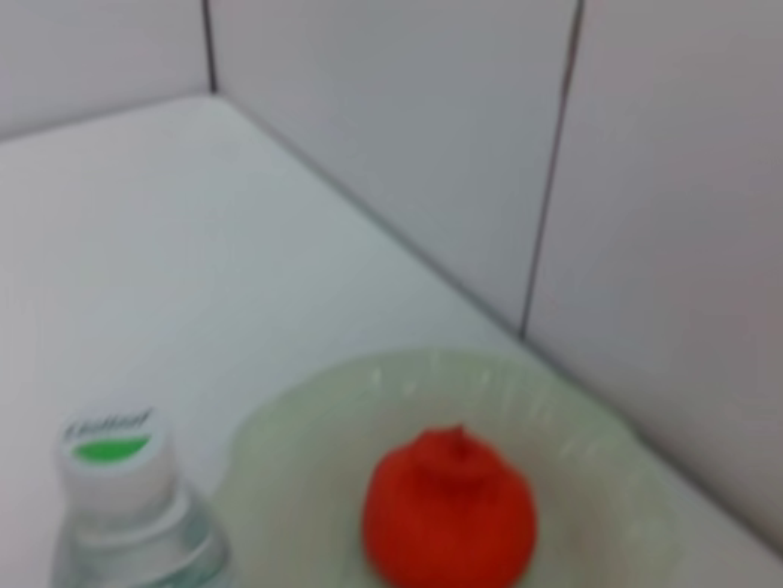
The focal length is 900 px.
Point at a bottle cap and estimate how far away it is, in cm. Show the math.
Position in the image: (115, 451)
Edge pixels: (105, 408), (126, 512)
Size in the image = sqrt((126 - 105)**2 + (512 - 408)**2) = 106 px
True size ~ 3.2 cm
Distance from the camera = focal length * true size / size in the image = 900 * 3.2 / 106 = 27.2 cm
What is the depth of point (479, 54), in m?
0.510
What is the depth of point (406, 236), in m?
0.650
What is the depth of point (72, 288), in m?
0.590
